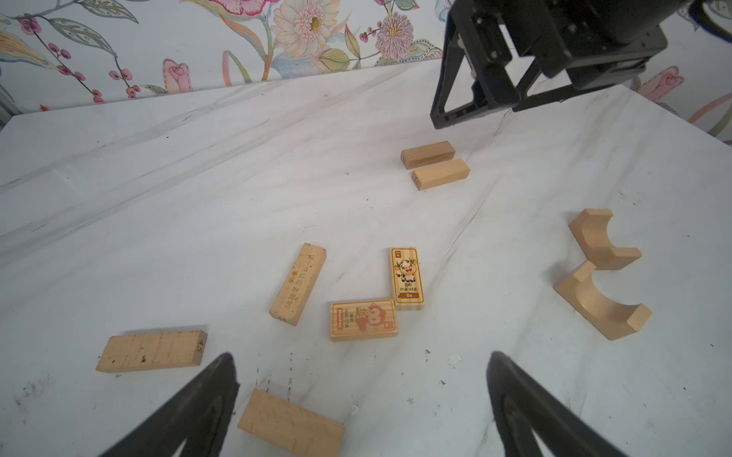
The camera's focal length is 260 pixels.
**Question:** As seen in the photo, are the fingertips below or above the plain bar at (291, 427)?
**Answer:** Above.

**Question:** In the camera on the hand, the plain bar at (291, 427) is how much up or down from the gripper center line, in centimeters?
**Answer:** Down by 12.4 centimetres.

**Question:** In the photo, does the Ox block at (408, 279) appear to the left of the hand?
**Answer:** Nope.

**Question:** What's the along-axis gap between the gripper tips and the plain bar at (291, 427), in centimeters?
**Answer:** 4.5 centimetres.

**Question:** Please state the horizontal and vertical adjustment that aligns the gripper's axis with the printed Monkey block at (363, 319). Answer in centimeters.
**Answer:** Right by 0.3 centimetres, then down by 9.1 centimetres.

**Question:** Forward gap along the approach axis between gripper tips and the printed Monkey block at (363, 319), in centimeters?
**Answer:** 11.1 centimetres.

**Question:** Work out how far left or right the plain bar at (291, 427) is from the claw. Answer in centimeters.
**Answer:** Left by 5.1 centimetres.

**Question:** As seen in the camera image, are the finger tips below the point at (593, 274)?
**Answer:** Yep.

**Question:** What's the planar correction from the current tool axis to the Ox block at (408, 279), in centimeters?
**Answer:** Right by 4.9 centimetres, then down by 7.6 centimetres.

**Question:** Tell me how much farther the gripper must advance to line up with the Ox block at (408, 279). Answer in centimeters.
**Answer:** 14.5 centimetres.

